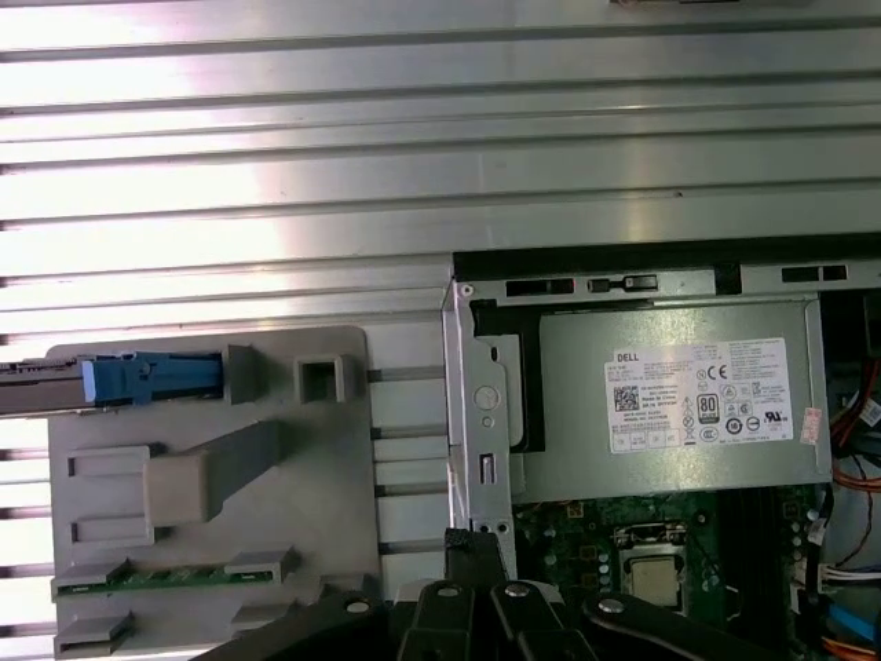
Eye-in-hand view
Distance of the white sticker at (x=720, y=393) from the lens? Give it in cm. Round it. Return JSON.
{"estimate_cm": 22}

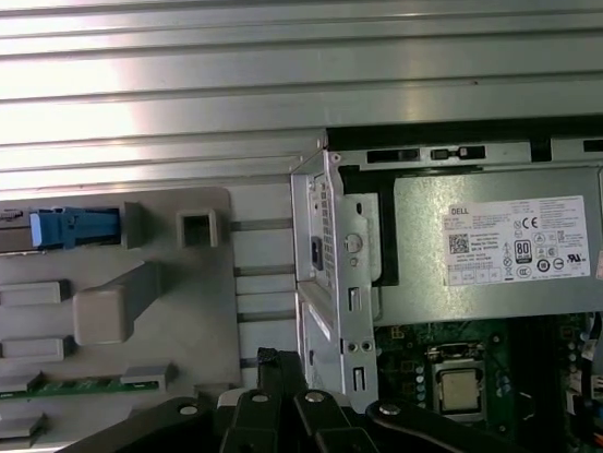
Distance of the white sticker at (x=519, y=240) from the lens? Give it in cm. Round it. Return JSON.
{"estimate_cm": 22}

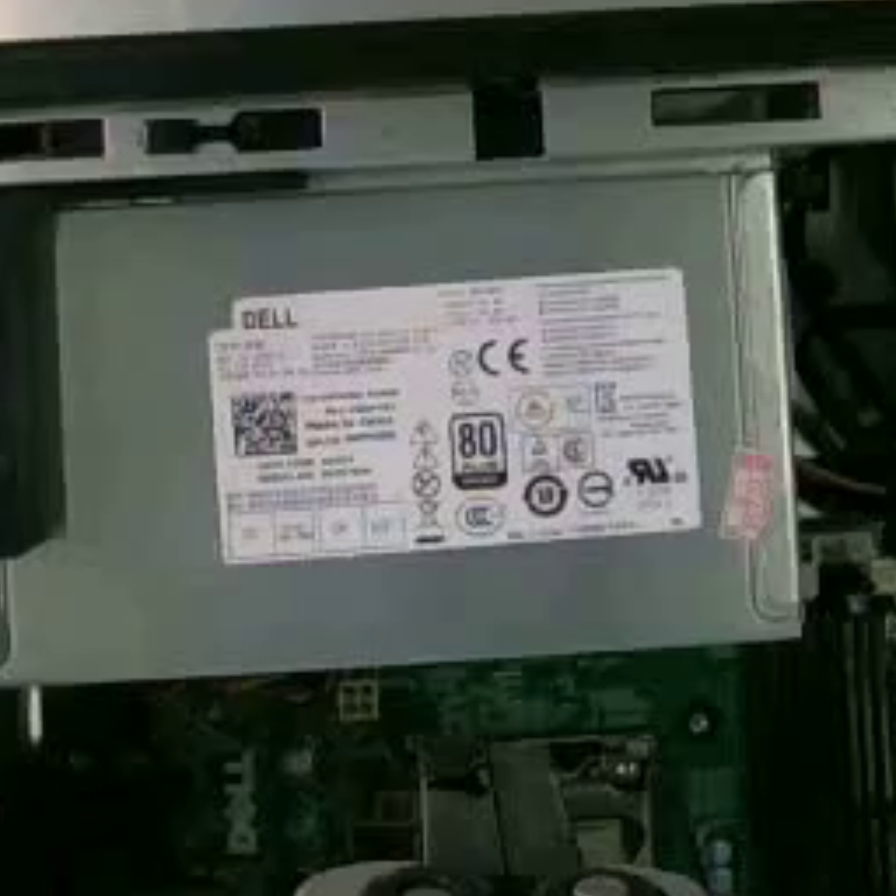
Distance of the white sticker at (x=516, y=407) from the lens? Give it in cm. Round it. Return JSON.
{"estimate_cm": 22}

